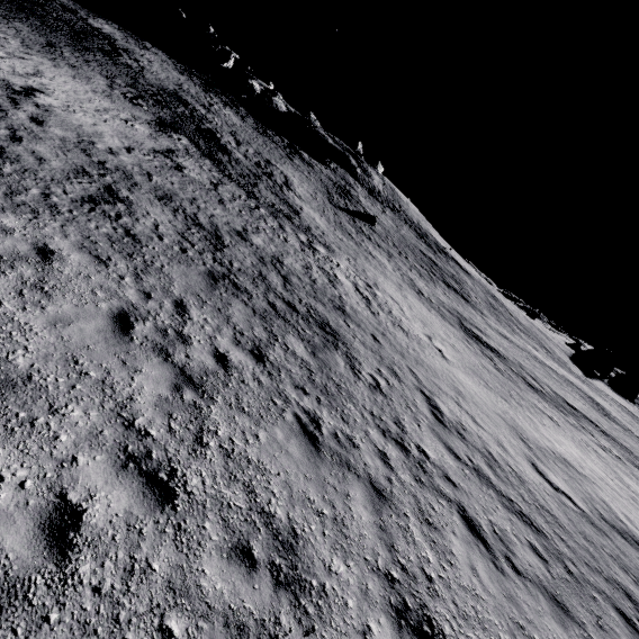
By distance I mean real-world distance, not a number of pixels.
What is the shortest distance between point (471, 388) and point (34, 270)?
1629cm

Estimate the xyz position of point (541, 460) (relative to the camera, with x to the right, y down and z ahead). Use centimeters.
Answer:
(843, 533, 1356)

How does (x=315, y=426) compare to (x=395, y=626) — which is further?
(x=315, y=426)

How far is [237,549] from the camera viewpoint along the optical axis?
448 centimetres

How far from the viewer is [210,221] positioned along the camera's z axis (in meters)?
15.2

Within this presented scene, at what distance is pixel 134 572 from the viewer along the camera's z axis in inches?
147

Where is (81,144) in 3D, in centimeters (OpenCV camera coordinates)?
(-936, -692, 1427)

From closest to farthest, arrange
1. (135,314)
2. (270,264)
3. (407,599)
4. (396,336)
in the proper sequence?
(407,599) < (135,314) < (270,264) < (396,336)

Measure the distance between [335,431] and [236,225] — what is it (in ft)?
39.3

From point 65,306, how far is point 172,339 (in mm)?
1842

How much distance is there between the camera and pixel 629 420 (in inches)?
1760

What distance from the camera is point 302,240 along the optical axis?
21.3 m

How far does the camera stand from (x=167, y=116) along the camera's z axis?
27164 millimetres

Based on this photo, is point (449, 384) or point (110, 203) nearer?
point (110, 203)

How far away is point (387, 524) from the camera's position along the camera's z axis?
623 centimetres

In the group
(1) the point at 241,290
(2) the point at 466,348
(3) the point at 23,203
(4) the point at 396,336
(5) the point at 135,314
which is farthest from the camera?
(2) the point at 466,348

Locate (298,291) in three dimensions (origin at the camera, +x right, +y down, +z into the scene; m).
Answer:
(-0.79, -1.10, 14.06)

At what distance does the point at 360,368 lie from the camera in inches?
442

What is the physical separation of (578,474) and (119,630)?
680 inches

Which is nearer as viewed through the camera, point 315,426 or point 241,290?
point 315,426

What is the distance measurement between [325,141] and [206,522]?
65066 millimetres

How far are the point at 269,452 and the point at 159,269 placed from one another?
5.85m

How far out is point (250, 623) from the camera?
12.8 ft
